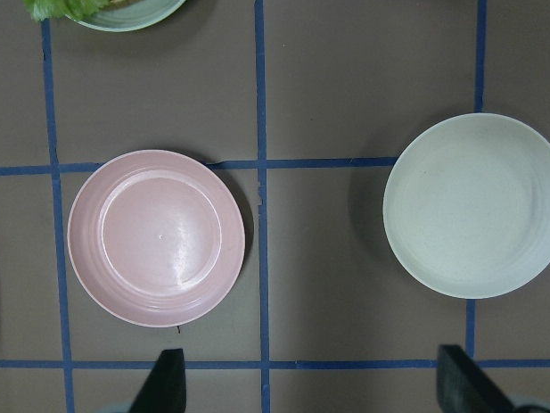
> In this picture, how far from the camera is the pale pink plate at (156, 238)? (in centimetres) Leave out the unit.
48.8
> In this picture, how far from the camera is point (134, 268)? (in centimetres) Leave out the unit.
49.1
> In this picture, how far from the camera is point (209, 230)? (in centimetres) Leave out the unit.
48.5
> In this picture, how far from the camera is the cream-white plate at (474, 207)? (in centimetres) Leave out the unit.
46.5
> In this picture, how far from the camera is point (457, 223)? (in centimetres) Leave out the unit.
46.7
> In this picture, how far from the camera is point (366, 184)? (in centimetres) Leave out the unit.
47.4
